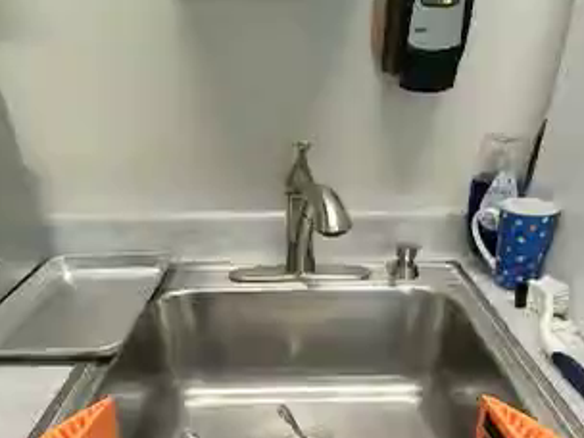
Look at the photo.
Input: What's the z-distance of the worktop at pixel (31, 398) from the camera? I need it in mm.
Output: About 551 millimeters
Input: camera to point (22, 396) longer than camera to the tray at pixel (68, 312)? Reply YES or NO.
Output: NO
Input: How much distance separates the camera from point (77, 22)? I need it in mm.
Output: About 828 millimeters
